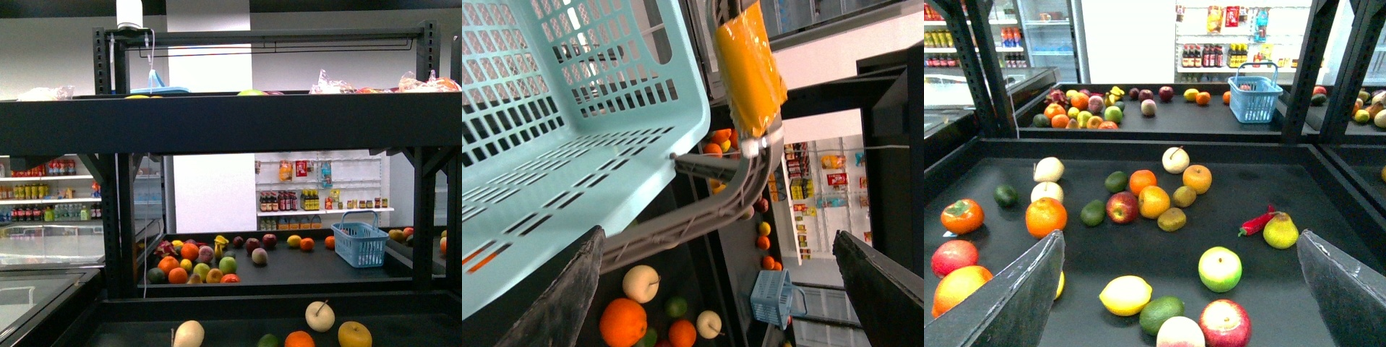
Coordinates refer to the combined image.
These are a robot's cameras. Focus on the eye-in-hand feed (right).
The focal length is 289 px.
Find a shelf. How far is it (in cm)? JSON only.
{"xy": [1242, 194], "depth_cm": 84.6}
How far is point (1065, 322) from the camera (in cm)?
51.7
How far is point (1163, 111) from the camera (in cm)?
152.4
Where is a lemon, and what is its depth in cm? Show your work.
Location: (1126, 295)
Opposite edges: (1110, 312), (1141, 278)
Span in the image = √((1141 - 1110)² + (312 - 278)²) = 46 px
Real span ≈ 7.9 cm
Distance = focal length × real span / span in the image = 289 × 7.9 / 46 = 49.6 cm
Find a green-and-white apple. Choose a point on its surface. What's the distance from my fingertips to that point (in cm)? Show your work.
Where the fingertips would meet: at (1177, 241), depth ≈ 10.0 cm
Green-and-white apple: at (1220, 269), depth ≈ 53.8 cm
Forward = object depth - fingertip depth = 53.8 - 10.0 = 43.8 cm
Right of the fingertips ≈ 11.5 cm
Down from the fingertips ≈ 15.0 cm
Distance = √(forward² + right² + down²) = √(43.8² + 11.5² + 15.0²) = 47.7 cm
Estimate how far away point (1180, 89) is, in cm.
177.4
